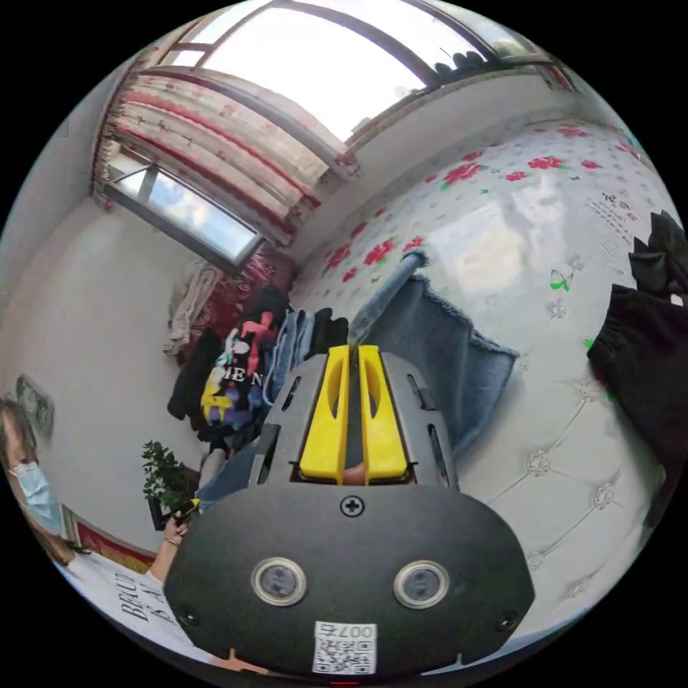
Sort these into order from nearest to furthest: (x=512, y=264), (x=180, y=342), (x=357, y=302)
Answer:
(x=512, y=264), (x=357, y=302), (x=180, y=342)

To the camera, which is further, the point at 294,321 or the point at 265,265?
the point at 265,265

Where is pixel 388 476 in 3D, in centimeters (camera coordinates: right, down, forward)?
(1.4, 4.0, 5.7)

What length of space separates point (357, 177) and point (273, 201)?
59.1 cm

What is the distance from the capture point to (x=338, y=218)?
1.221 m

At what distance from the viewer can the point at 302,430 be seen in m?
0.070

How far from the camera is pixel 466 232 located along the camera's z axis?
461mm

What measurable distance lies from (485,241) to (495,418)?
43.8 centimetres

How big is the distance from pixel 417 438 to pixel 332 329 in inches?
18.46

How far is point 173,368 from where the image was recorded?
126.6 centimetres

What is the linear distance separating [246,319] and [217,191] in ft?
4.560

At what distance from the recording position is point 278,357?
43.6 cm

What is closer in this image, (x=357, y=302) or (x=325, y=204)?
(x=357, y=302)

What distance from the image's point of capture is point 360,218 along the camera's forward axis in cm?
113.4

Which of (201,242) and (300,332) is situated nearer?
(300,332)

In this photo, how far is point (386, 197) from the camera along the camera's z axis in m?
1.009

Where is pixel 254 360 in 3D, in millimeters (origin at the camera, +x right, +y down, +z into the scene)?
(-192, 20, 407)

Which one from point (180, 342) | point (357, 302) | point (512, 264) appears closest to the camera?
point (512, 264)

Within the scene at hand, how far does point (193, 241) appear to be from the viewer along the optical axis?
1070mm

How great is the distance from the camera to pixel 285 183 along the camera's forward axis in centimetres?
101.0

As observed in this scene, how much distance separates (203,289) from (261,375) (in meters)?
1.184

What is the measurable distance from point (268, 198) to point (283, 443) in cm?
157.8

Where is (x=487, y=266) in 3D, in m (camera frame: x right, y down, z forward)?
(0.329, -0.194, 0.372)
